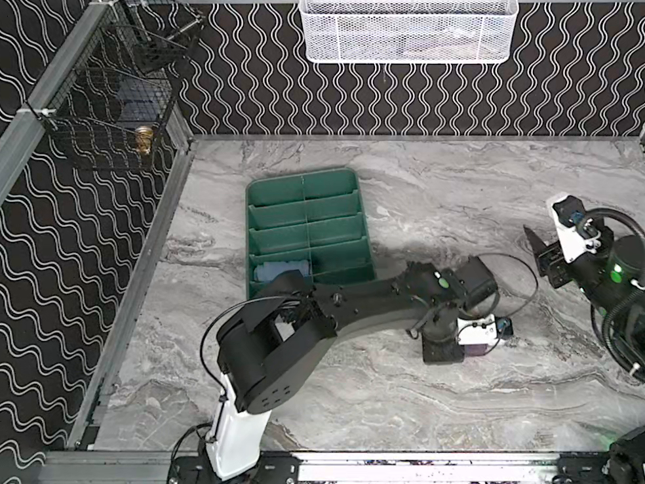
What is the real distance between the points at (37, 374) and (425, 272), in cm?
63.3
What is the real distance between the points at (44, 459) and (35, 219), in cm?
38.6
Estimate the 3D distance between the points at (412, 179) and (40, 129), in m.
0.71
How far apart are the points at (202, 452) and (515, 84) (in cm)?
95.1
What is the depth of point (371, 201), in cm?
110.4
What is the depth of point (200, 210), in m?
1.09
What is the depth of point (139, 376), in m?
0.87
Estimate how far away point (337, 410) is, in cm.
83.4
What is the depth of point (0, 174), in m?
0.64
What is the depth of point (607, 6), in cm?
99.6
